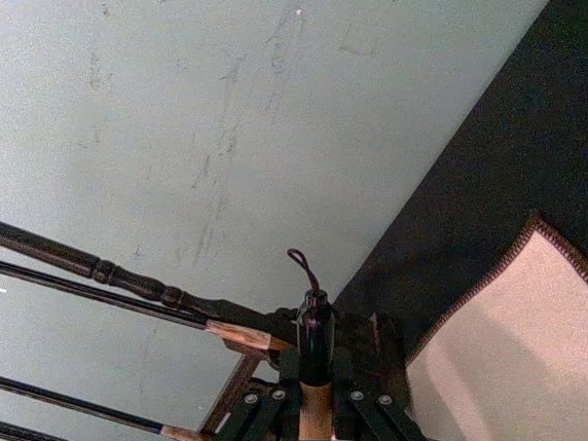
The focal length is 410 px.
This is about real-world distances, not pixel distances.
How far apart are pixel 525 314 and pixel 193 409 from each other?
0.552 meters

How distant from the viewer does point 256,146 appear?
35.5cm

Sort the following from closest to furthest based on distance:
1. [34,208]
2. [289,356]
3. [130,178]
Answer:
[289,356]
[130,178]
[34,208]

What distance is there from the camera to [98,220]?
41.0 cm

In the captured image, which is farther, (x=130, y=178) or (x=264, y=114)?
(x=130, y=178)

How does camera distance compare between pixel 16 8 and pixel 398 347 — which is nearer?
pixel 398 347

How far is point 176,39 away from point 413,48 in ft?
0.585

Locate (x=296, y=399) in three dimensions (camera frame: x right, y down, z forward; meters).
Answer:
(0.001, 0.060, 0.134)

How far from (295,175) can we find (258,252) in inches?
3.93

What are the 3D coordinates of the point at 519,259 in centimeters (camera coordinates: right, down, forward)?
(11.7, 2.0, 20.7)

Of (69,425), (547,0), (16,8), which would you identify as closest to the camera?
(547,0)

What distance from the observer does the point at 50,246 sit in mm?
222

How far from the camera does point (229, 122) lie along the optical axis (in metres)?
0.344

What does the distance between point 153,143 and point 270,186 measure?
0.110m

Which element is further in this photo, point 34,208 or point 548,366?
point 34,208

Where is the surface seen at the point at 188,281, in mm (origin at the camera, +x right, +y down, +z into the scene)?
(-118, 68, 452)

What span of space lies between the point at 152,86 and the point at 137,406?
1.647 feet

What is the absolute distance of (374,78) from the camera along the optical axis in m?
0.317

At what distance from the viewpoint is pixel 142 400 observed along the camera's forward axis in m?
0.602

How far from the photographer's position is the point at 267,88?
32.6 cm

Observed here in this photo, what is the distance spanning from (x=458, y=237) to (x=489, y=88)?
12.1 centimetres

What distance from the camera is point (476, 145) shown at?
29.0 cm

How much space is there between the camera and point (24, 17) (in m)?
0.304
